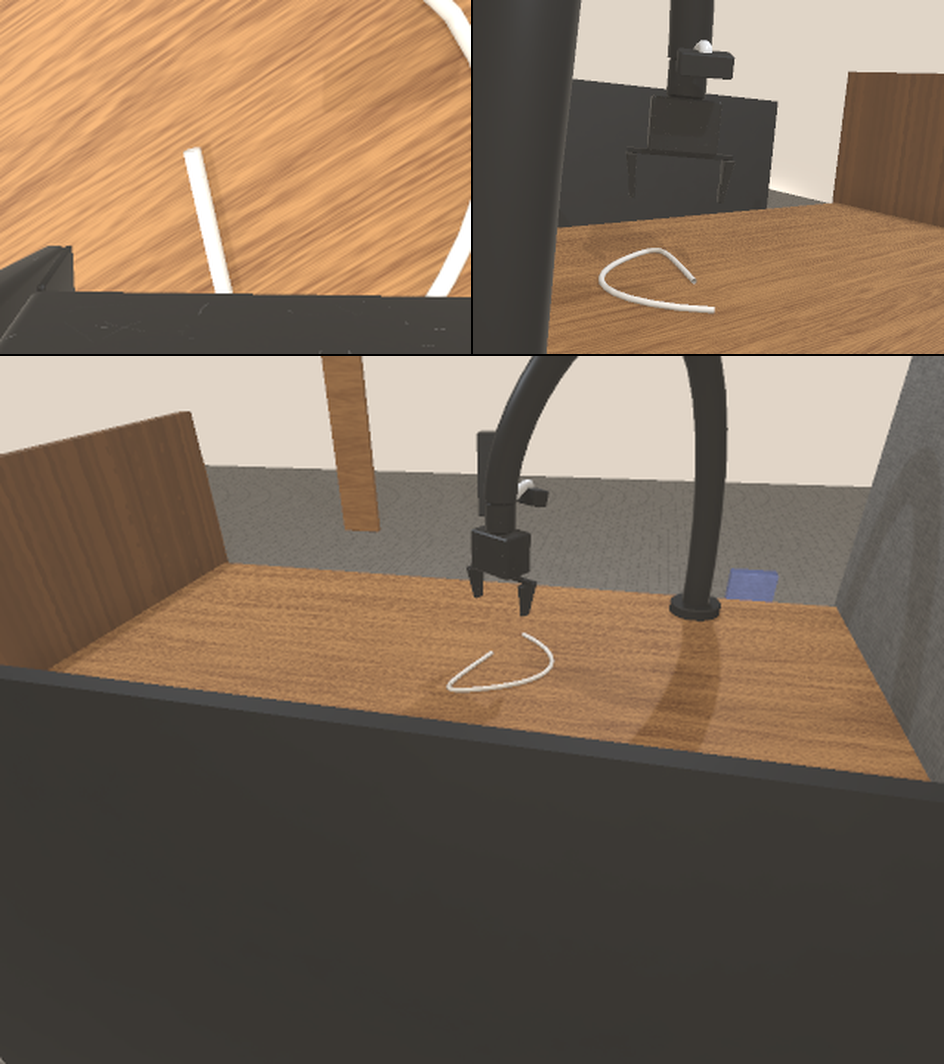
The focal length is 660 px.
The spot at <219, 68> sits 23.7 centimeters from the camera.
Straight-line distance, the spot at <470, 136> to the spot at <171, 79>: 11.1 centimeters.
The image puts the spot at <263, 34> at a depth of 23.3 centimeters.
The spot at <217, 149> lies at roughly 24.5 centimeters from the camera.
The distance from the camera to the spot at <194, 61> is 23.6 centimeters.
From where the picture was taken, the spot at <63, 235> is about 25.5 centimeters away.
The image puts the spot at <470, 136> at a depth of 24.3 centimeters.
